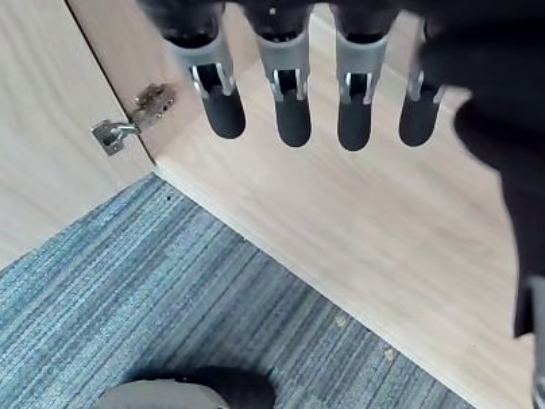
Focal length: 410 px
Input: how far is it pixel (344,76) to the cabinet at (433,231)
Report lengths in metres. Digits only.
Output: 0.490
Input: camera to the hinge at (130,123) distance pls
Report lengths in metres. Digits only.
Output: 0.505
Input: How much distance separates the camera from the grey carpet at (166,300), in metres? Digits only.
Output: 0.603
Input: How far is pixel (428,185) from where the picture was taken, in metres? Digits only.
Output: 0.598
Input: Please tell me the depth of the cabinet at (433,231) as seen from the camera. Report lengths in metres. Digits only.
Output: 0.574
